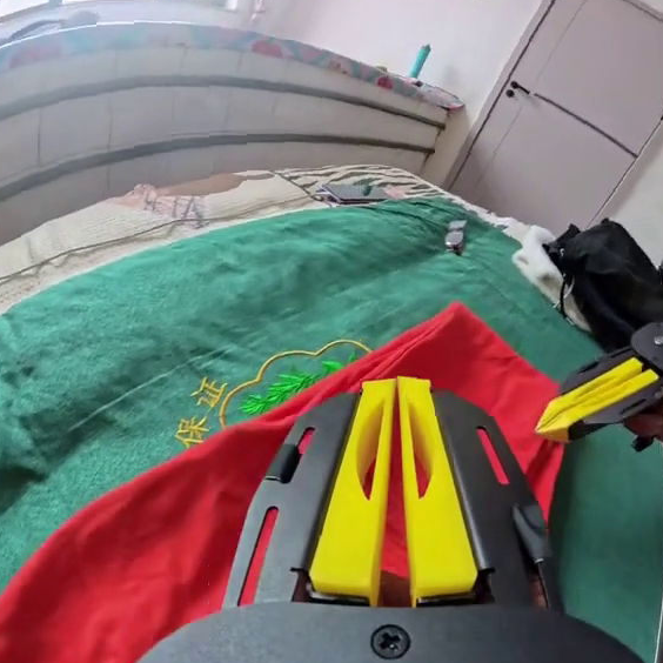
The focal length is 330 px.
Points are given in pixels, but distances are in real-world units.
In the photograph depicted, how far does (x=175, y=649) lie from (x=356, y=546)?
0.145 ft

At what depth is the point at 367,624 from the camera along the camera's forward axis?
0.04 meters

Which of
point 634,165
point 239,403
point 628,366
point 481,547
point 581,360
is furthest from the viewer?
point 634,165

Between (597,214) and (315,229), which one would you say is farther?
(597,214)

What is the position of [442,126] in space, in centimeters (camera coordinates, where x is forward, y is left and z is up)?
(218.4, -74.8, 158.6)

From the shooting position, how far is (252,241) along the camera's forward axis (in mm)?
448

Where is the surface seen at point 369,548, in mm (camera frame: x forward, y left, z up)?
(61, -7, -47)

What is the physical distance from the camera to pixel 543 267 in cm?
61.4

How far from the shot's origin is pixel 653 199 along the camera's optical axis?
55.22 inches

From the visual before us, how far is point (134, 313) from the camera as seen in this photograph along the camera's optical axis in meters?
0.31

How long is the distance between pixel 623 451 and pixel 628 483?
2.31 inches

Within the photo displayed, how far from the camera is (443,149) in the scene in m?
2.27

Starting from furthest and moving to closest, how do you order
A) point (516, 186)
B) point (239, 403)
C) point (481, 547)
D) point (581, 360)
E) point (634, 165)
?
point (516, 186) > point (634, 165) > point (581, 360) > point (239, 403) > point (481, 547)

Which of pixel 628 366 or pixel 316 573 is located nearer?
pixel 316 573

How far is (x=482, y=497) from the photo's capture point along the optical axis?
6.8 centimetres

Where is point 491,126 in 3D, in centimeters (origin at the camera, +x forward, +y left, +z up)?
(197.1, -104.9, 152.9)

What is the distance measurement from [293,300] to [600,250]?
61.2 centimetres

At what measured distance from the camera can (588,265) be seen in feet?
1.72

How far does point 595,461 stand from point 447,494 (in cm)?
41.1

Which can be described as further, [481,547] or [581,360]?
[581,360]

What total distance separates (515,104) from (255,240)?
7.872 feet

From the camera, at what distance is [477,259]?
2.145ft

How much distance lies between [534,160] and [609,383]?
95.19 inches
